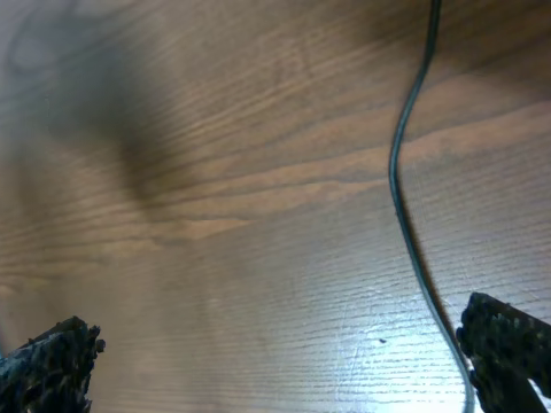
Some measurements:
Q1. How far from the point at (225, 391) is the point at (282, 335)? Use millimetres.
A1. Around 78 mm, point to point.

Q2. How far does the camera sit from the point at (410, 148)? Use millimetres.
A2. Maybe 233 mm.

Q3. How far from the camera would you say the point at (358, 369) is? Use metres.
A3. Around 0.257 m.

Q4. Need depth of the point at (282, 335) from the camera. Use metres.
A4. The point at (282, 335) sits about 0.280 m away.

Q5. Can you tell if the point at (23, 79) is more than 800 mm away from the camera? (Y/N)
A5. N.

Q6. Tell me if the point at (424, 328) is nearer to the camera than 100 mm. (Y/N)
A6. N.

